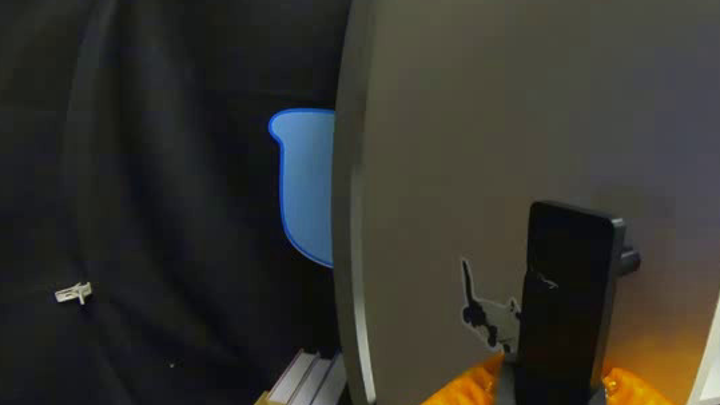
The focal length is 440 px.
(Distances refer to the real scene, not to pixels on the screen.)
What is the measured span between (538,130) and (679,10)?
70 mm

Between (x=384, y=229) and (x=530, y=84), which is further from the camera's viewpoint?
(x=384, y=229)

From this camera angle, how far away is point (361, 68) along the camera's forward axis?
0.281m

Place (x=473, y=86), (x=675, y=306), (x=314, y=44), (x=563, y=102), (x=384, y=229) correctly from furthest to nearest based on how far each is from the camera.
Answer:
(x=314, y=44)
(x=384, y=229)
(x=473, y=86)
(x=563, y=102)
(x=675, y=306)

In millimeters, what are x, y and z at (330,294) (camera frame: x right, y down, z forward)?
(-64, 187, 788)

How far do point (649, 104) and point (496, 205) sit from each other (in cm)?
7.9

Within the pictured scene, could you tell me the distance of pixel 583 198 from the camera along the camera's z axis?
12.6 cm

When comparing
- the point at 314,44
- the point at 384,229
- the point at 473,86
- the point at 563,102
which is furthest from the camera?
the point at 314,44

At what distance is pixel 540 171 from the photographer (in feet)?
0.471

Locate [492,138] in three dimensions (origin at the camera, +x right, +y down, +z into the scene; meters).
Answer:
(0.053, -0.029, 0.167)

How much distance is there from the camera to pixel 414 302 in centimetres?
23.9

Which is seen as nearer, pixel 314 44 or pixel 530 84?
pixel 530 84

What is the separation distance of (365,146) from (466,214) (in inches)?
4.65

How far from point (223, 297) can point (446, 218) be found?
69.2 centimetres

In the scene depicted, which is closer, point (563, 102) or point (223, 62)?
point (563, 102)

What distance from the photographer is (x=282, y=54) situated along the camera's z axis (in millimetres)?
695

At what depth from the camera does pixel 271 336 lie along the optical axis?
0.805 meters

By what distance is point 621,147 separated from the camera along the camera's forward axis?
112 mm

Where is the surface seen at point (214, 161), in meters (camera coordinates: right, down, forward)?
(-0.267, -0.073, 0.735)

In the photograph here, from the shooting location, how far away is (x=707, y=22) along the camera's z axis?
79 millimetres

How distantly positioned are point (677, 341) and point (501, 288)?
7.8 cm

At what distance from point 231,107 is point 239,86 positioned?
4.2 cm

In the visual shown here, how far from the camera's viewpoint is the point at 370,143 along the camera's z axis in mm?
278
